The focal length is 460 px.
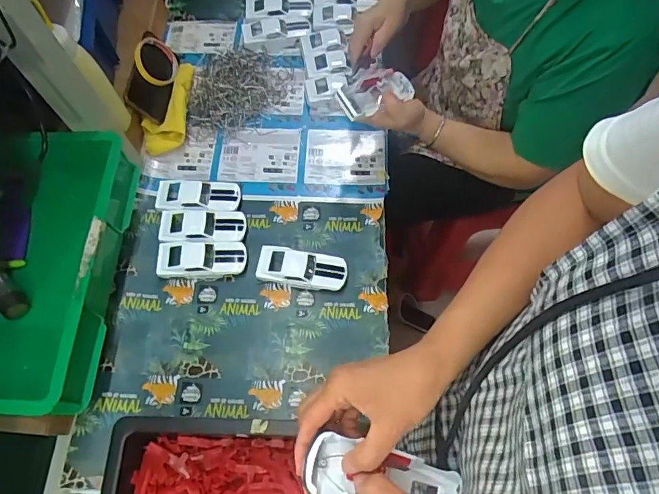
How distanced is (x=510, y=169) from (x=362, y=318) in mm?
329

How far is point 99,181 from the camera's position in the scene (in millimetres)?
637

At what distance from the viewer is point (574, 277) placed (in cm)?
23.6

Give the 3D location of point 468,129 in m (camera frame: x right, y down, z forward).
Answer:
(0.218, -0.184, 0.715)

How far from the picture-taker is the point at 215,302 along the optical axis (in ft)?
2.209

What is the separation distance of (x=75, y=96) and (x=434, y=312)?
3.672 ft

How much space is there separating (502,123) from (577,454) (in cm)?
61.3

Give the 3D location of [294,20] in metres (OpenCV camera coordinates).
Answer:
(-0.066, -0.431, 0.870)

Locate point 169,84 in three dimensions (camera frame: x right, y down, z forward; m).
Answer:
(-0.271, -0.275, 0.774)

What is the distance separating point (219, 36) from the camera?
2.852ft

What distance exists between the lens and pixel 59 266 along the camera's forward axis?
629mm

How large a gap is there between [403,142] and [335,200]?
0.284 meters

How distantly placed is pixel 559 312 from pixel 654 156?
0.110m

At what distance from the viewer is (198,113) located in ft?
2.576

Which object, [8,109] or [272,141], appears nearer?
[8,109]

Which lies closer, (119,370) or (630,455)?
(630,455)

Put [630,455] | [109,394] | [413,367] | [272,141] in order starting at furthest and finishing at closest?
[272,141] → [109,394] → [413,367] → [630,455]

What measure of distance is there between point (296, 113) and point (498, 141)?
346mm

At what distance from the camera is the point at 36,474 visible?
63.3cm

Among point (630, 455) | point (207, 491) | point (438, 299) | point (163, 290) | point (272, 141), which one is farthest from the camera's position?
point (438, 299)

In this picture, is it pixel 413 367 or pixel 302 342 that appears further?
pixel 302 342

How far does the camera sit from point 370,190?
0.750m

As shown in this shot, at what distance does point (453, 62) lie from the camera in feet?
2.541
